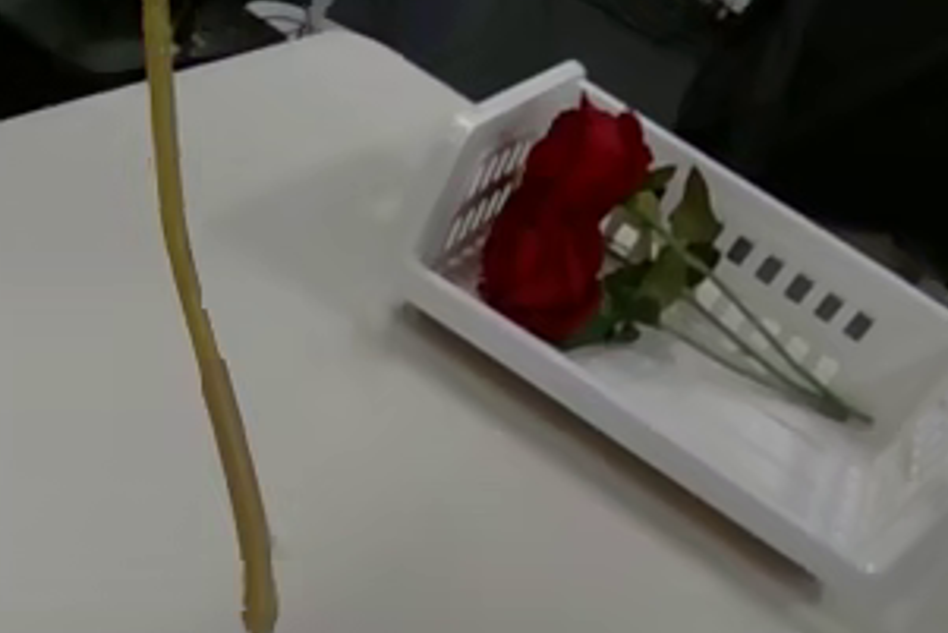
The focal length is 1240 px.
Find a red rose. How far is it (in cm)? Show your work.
Position in the image: (549, 272)
Endpoints: (488, 232), (600, 296)
Apparent size = √((600 − 488)² + (296 − 232)²) = 129 px
Physical size ≈ 8.2 cm
Distance from the camera = focal length × physical size ÷ apparent size = 1240 × 8.2 ÷ 129 = 78.8 cm
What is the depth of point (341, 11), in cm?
328.6
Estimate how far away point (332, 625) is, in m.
0.532
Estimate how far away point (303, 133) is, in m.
0.906
